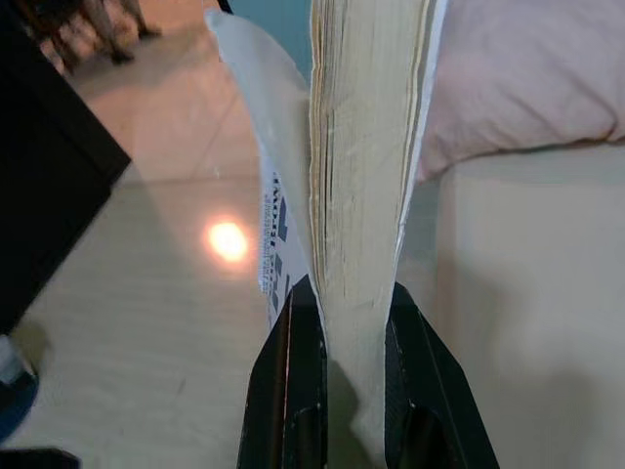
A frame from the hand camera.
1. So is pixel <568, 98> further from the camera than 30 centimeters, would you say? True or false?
True.
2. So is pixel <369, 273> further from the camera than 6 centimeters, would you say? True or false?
True.
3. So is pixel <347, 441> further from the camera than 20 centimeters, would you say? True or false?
False.
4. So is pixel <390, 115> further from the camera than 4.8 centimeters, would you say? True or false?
True.
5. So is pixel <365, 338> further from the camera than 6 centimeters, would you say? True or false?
True.
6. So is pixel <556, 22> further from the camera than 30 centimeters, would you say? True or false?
True.
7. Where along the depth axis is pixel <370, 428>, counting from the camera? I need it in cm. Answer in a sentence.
From the viewpoint of this photo, pixel <370, 428> is 8.3 centimeters away.
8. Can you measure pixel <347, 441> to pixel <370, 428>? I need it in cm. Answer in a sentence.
A string stretched from pixel <347, 441> to pixel <370, 428> would measure 0.6 centimeters.
